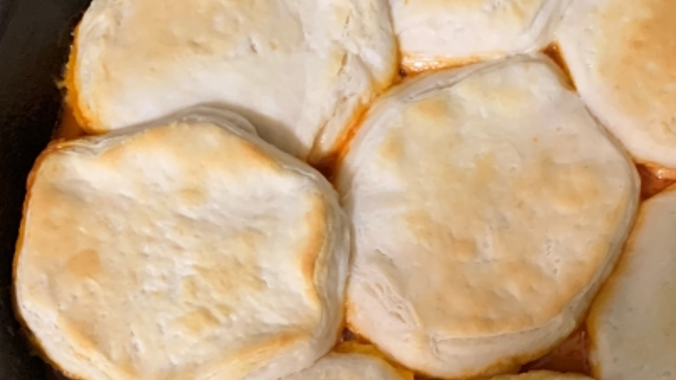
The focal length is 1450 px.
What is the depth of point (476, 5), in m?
0.413
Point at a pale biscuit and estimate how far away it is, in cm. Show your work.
Location: (179, 263)
Endpoints: (17, 256), (347, 266)
Size in pixels = √((347 - 17)² + (266 - 256)²) = 330 px
Physical size ≈ 9.0 cm
Distance = focal length × physical size / size in pixels = 1450 × 9.0 / 330 = 39.5 cm
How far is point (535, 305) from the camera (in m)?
0.398
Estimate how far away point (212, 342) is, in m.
0.391
